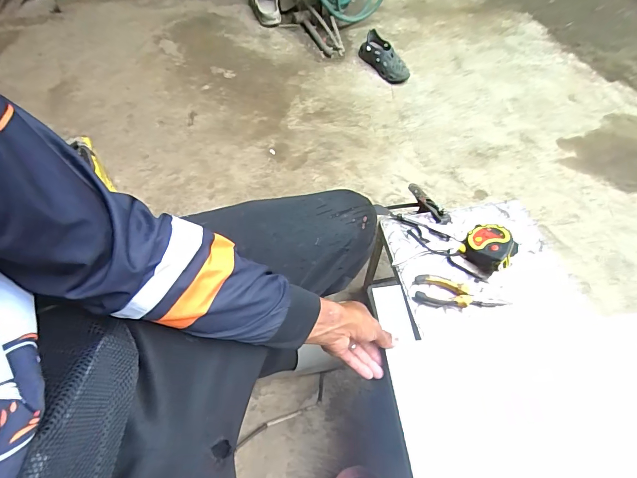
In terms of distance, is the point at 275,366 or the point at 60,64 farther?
the point at 60,64

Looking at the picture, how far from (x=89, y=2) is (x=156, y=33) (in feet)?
1.305

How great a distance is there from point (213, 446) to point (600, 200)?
132.9 centimetres

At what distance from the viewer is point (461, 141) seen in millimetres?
1280

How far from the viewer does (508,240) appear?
60.4cm

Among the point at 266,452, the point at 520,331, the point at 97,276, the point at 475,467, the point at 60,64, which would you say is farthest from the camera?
the point at 60,64

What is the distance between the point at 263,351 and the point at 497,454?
38.0 cm

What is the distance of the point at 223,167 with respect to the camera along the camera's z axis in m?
1.149

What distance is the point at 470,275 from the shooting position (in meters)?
0.636

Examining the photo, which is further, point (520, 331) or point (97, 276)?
point (520, 331)

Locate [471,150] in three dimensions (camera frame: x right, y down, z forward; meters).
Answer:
(0.544, -0.316, 1.252)

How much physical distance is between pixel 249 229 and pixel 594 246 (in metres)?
1.103

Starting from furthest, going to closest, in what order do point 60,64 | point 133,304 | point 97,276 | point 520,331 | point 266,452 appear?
point 60,64 → point 266,452 → point 520,331 → point 133,304 → point 97,276

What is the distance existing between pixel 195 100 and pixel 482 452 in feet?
4.469

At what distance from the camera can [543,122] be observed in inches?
52.36

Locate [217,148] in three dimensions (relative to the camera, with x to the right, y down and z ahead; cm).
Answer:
(-34.2, -30.8, 119.1)

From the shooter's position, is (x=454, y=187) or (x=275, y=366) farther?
(x=454, y=187)

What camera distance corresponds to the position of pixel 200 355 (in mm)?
378

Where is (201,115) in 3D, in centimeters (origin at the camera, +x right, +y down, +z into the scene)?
(-42.4, -44.5, 126.9)

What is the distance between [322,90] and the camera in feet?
4.558

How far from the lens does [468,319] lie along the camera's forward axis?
0.592m

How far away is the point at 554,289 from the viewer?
621 mm

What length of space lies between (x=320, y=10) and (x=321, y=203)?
4.594 feet
